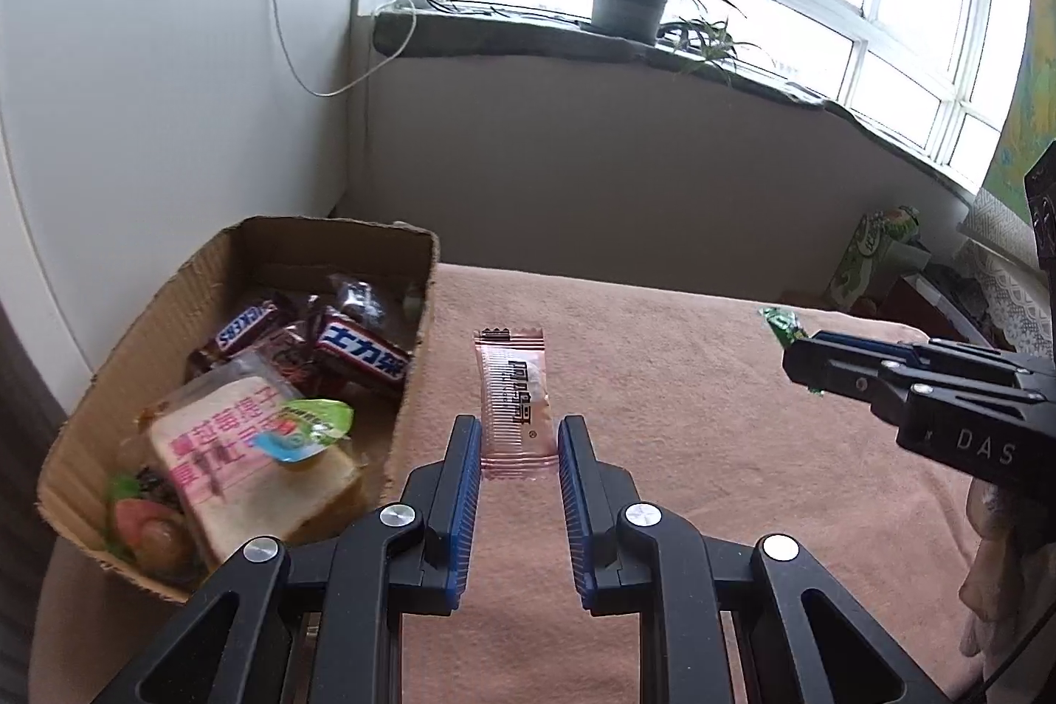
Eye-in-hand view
- If the wrapped sandwich located at x=256, y=471 were pushed straight away from the green packet located at x=781, y=322, which way would it move from the camera's view, left or right?
- left
- If pixel rows were numbered from the bottom of the photo upward, which of the green packet located at x=781, y=322 or the wrapped sandwich located at x=256, y=471 would sit on a lower-numbered row?
- the wrapped sandwich
- If you reflected this image in a mirror held along its bottom edge, would the reflection show the pale pink candy packet located at x=514, y=394 to the left or right of the green packet located at x=781, y=322?
- left
- Sweeping a vertical line from the image's left edge toward its right, would it reach the wrapped sandwich located at x=256, y=471 before the pale pink candy packet located at x=514, y=394?
- yes
